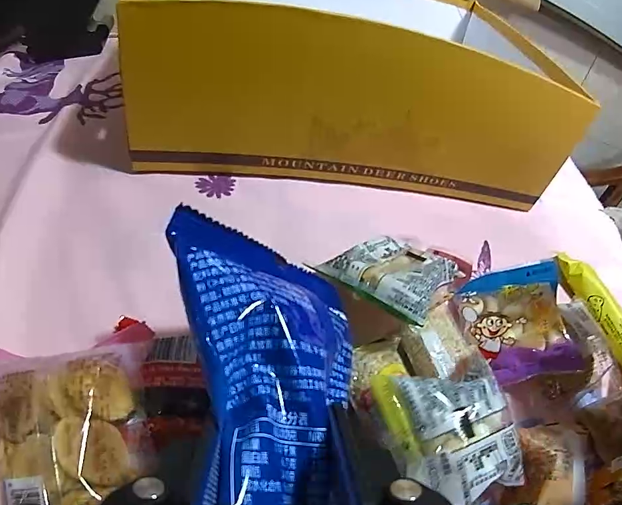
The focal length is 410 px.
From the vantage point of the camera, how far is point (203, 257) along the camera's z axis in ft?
0.397

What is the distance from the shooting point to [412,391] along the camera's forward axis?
14.9 cm

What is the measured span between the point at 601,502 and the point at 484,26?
17.07 inches

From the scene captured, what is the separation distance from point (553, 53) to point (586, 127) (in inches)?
19.02

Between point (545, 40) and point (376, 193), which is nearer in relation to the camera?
point (376, 193)

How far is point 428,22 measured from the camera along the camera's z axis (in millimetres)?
399

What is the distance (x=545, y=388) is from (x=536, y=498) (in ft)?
0.283

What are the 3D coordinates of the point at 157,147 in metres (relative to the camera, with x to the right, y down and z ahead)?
(-0.097, -0.070, 0.246)

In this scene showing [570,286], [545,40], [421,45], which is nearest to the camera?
[421,45]

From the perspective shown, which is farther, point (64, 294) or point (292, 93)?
point (292, 93)

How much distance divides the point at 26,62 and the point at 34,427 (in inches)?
17.42

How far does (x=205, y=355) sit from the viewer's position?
0.107 m

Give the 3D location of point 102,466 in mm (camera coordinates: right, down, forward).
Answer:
(-75, 75, 118)

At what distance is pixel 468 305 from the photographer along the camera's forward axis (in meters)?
0.224

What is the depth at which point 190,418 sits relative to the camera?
144mm

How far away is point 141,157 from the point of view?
0.250 m

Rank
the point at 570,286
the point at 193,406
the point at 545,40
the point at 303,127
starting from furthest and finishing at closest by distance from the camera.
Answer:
the point at 545,40
the point at 570,286
the point at 303,127
the point at 193,406

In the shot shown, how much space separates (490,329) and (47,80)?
450 millimetres

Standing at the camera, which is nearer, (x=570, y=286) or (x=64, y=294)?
(x=64, y=294)

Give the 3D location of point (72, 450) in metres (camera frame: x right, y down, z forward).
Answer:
(-0.086, 0.069, 0.116)

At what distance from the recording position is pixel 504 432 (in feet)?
0.464

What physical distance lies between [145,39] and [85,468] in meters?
0.207

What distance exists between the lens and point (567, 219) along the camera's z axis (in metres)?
0.342
